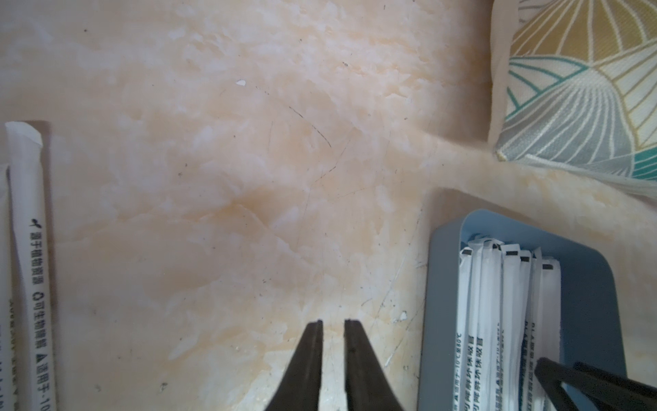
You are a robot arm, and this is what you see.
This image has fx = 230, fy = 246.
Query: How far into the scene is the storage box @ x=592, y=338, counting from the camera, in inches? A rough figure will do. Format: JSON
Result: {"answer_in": 9}
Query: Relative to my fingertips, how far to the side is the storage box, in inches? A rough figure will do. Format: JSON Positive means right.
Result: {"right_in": 10}
